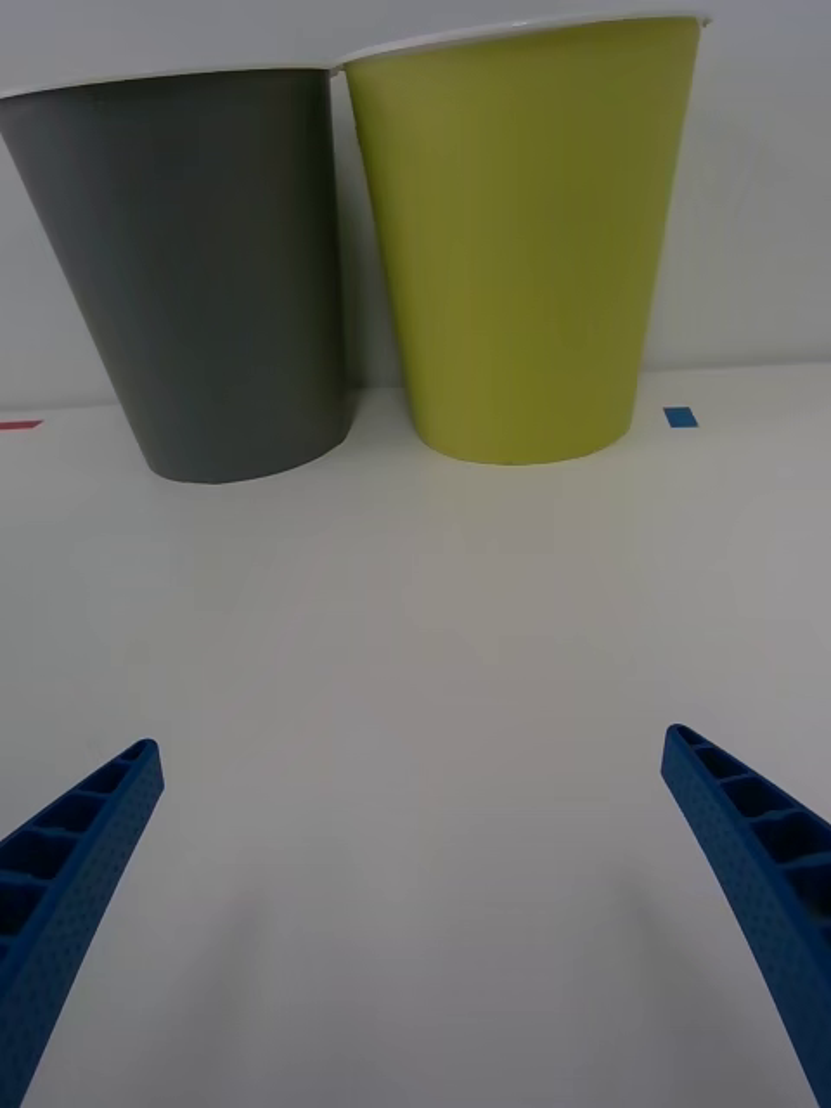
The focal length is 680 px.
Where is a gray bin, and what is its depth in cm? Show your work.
Pixel: (203, 251)
Opposite edges: (162, 77), (188, 479)
Span in pixels = sqrt((188 - 162)^2 + (479 - 77)^2) = 403 px
Actual span ≈ 23.0 cm
Distance from the camera = focal length * actual span / span in pixels = 680 * 23.0 / 403 = 38.8 cm
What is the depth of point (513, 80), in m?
0.314
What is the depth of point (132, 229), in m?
0.363
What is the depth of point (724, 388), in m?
0.522
